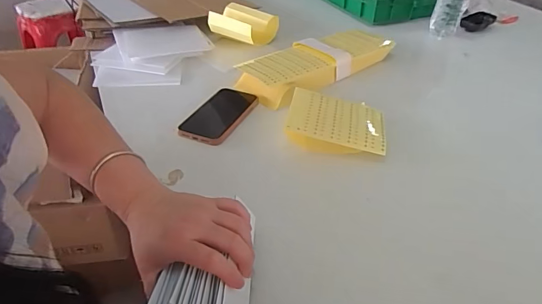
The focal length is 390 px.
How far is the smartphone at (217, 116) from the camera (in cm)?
65.6
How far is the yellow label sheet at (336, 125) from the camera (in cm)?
60.8
